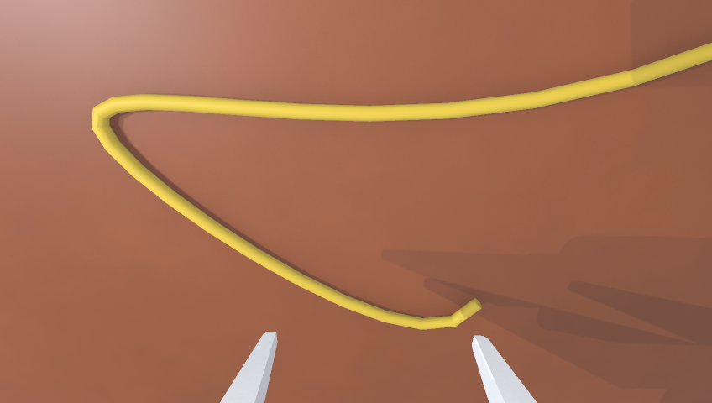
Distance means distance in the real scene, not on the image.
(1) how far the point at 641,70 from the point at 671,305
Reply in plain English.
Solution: I get 15.4 centimeters.
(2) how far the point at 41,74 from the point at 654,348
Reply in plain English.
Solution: I get 37.8 centimeters.
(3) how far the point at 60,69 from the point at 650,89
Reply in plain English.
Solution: I get 26.0 centimeters.
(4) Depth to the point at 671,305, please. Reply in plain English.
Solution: Looks like 21.1 centimeters.
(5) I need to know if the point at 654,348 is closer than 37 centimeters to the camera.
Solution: yes
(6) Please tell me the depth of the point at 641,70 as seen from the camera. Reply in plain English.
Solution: The point at 641,70 sits about 14.4 centimeters away.
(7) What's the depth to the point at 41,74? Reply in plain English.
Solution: Approximately 15.2 centimeters.
